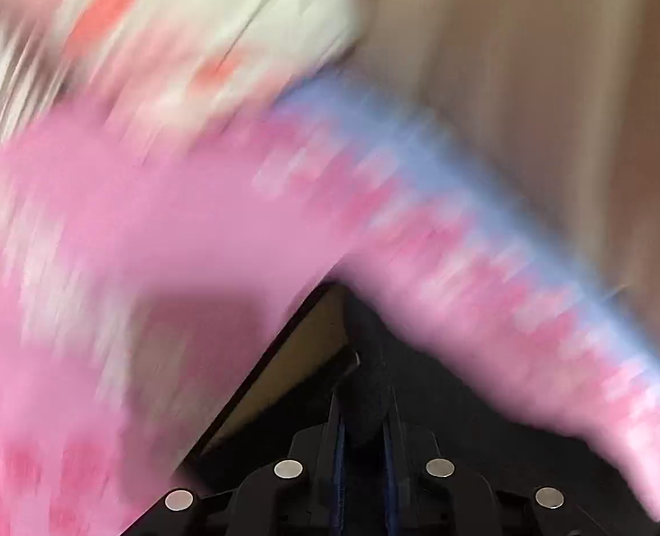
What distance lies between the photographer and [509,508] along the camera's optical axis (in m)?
0.058

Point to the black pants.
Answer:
(476, 442)

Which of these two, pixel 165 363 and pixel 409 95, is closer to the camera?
pixel 165 363

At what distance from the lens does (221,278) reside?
0.876 ft

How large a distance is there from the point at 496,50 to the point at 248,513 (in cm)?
44.2

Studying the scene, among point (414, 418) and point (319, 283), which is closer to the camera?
point (414, 418)

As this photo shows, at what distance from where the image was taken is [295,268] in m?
0.295

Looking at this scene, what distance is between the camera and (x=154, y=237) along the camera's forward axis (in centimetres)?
26.7

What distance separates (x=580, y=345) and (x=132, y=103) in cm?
58.6

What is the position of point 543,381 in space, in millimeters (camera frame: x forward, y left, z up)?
(315, -228, -117)

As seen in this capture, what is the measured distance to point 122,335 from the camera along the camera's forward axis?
0.709 feet

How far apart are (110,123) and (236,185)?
16.5 centimetres

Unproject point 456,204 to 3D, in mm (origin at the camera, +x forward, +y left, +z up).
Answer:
(424, -157, 83)

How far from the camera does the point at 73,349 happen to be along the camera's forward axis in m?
0.197

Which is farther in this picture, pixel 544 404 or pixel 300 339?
pixel 544 404

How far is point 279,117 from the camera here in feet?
1.338

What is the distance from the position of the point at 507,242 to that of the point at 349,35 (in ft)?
1.127

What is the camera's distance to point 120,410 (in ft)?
0.617
